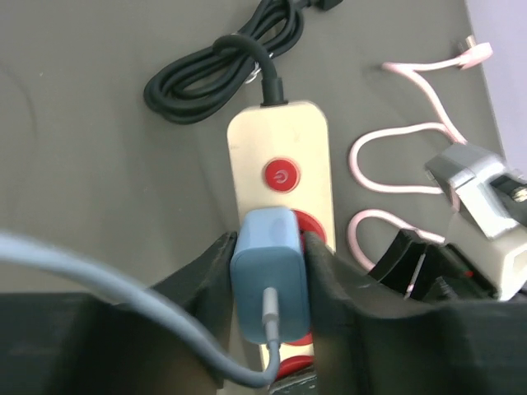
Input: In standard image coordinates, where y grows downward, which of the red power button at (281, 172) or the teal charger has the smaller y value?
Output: the red power button
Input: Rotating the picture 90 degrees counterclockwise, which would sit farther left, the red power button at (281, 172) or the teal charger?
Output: the red power button
